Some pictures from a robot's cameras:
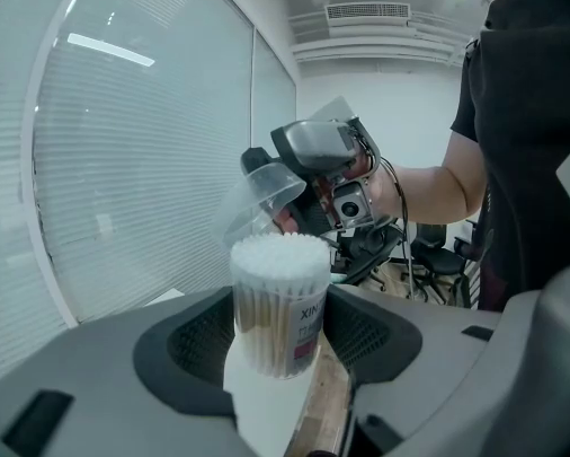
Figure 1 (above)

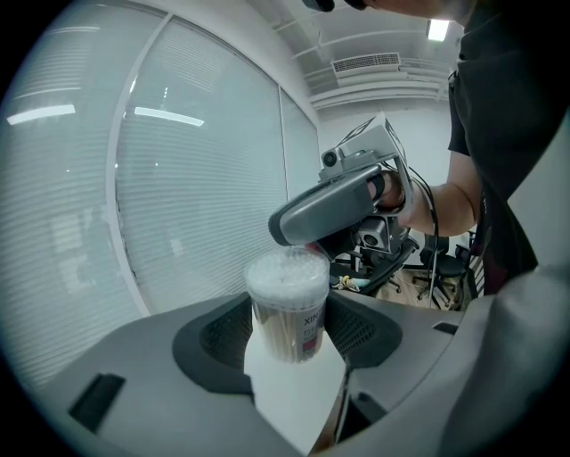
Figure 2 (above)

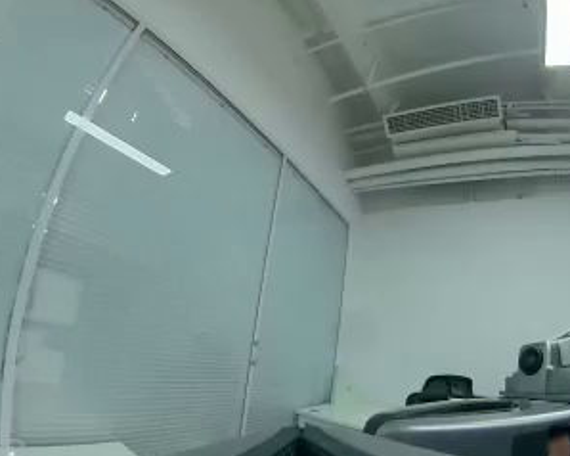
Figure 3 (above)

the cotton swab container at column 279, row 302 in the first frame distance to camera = 7 centimeters
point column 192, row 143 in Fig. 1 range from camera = 61 centimeters
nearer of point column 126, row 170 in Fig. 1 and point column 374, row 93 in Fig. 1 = Point column 126, row 170 in Fig. 1
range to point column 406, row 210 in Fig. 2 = 11 centimeters
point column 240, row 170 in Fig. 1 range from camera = 95 centimeters
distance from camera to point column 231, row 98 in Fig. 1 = 74 centimeters
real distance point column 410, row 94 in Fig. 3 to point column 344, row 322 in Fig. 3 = 204 centimeters
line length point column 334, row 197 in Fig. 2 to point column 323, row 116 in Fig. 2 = 257 centimeters
